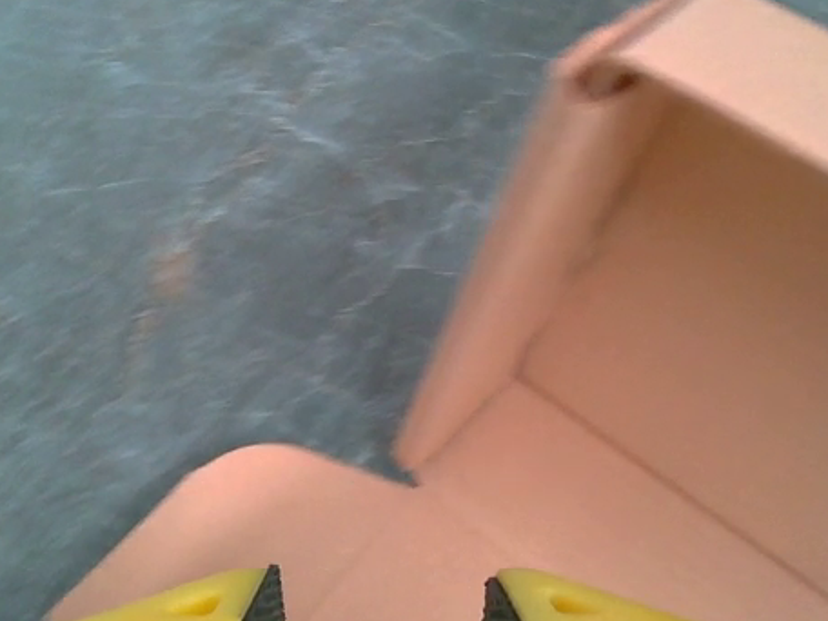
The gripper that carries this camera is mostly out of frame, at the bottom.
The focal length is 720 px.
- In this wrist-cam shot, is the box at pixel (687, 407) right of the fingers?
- Yes.
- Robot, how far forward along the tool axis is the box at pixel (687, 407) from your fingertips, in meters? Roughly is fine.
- About 0.06 meters.
